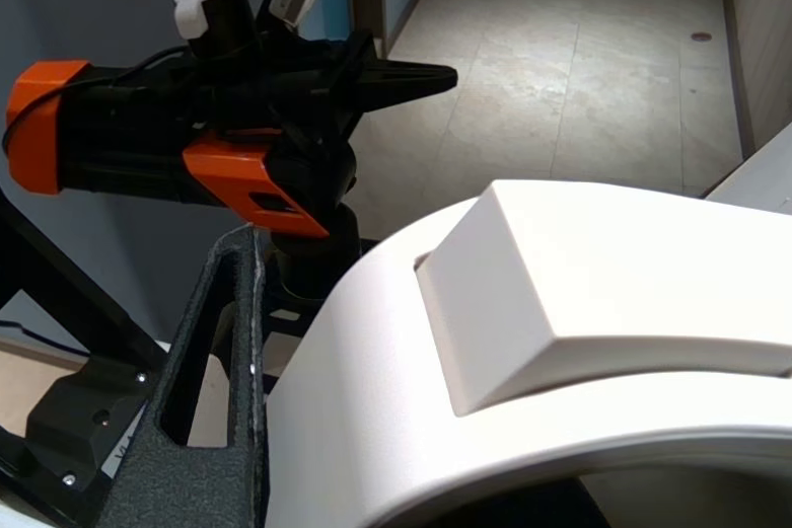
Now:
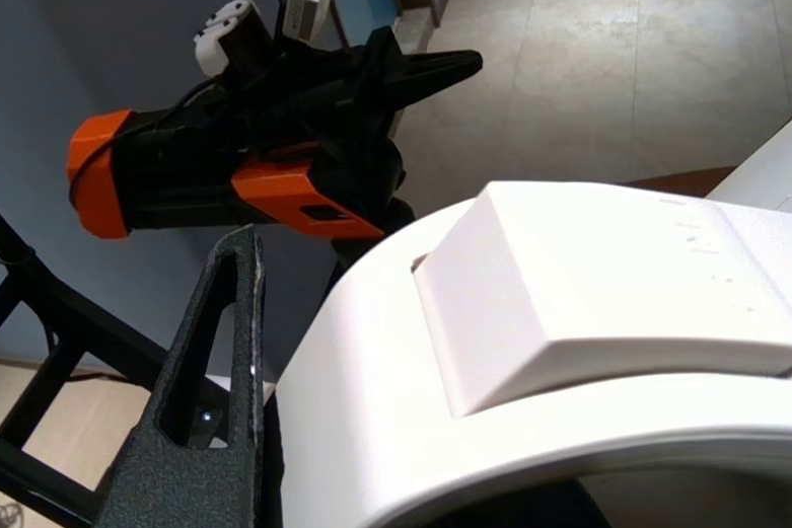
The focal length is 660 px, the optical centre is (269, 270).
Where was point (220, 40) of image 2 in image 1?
[203, 3]
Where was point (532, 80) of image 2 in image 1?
[465, 128]
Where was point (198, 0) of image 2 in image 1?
out of view
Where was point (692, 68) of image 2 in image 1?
[606, 145]
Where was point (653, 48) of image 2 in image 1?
[575, 120]
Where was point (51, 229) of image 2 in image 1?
out of view
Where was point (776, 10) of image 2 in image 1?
[682, 109]
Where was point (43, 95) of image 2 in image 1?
out of view
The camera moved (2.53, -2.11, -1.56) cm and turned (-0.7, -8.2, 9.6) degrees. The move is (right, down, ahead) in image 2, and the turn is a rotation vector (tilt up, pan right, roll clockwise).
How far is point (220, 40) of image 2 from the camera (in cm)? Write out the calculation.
Same point in image 1: (203, 3)
Lens distortion: small
Without the rotation = (203, 3) rotated by (0.7, 8.2, -9.6) degrees = (253, 3)
Parallax in y = 3 - 40 = -37 px
Pixels from centre = 3 - 270 = -267 px
Depth = (focal length * move down - pixels from centre * move ahead) / parallax = (660 * (-2.11) - (-267) * (-1.56)) / (-37) = (-1392.6 - 416.52) / (-37) = -1809.12 / (-37) = 48.9 cm
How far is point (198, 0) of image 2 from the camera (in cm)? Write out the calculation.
Same point in image 1: out of view, so can't triangulate
Depth by eye ~ 104.0 cm
